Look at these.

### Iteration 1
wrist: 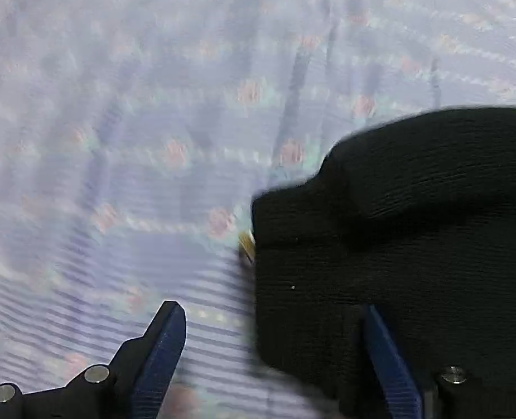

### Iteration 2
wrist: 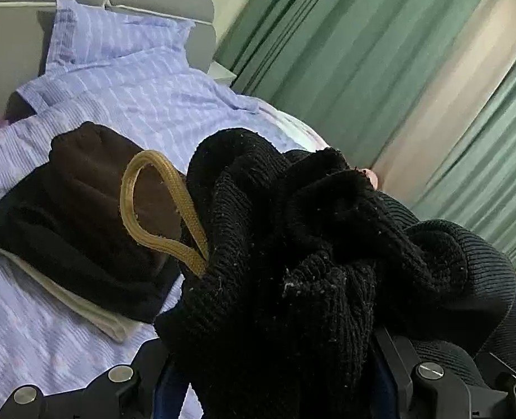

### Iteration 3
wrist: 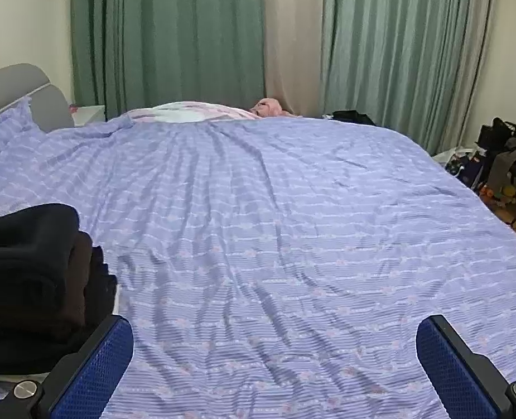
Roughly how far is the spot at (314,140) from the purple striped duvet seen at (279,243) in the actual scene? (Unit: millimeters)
About 795mm
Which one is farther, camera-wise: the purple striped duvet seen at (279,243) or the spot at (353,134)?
The spot at (353,134)
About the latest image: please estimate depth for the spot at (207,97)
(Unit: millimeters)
About 2369mm
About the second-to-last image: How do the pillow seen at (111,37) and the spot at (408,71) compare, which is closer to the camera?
The pillow seen at (111,37)
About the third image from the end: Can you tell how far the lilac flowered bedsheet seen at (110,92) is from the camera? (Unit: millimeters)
About 269mm
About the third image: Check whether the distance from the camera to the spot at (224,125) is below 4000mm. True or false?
True
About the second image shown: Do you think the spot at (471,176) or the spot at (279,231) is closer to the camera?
The spot at (279,231)
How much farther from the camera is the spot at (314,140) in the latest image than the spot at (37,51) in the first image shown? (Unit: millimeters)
1158mm
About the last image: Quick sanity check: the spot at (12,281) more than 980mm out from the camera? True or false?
False
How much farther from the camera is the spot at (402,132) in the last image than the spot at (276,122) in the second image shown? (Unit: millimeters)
751mm
